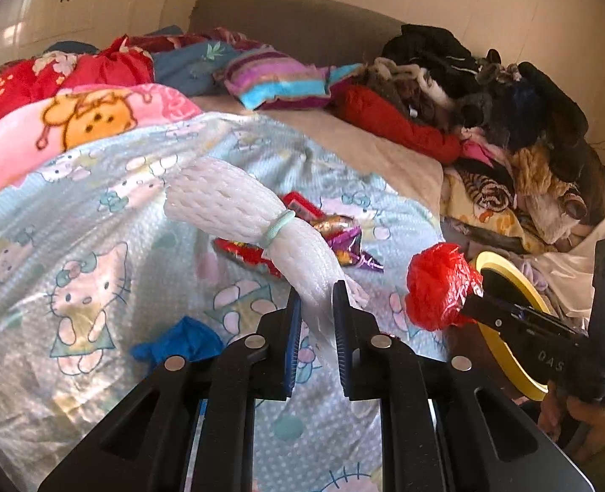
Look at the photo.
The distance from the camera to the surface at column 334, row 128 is 72.8 centimeters.
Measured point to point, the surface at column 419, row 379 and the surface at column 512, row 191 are 109.3 centimeters apart.
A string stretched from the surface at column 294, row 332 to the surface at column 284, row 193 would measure 29.7 centimeters.
